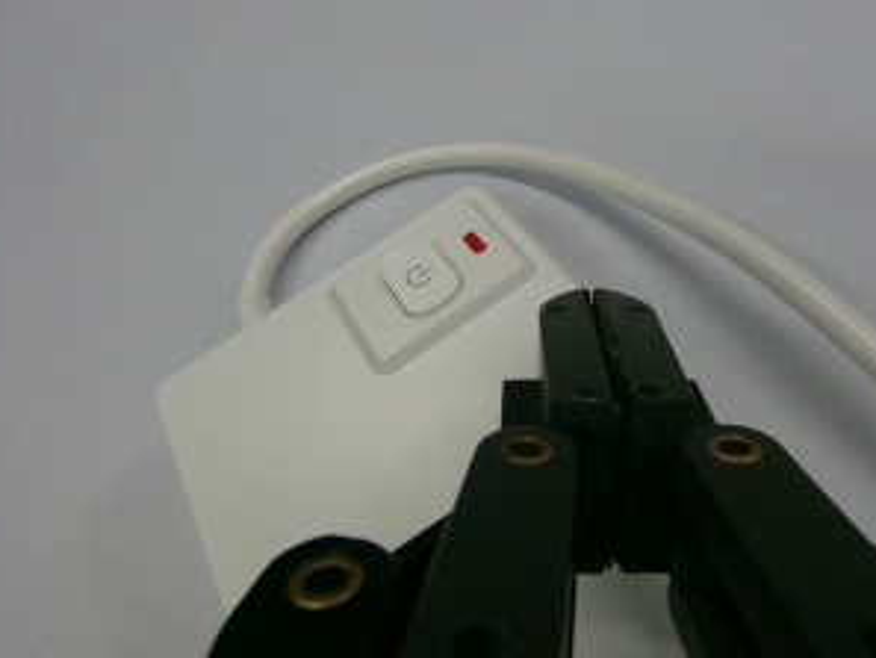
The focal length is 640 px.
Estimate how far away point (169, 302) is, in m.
0.182
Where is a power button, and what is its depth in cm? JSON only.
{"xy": [420, 278], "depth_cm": 13.3}
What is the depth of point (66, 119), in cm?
24.7
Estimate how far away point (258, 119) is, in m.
0.224
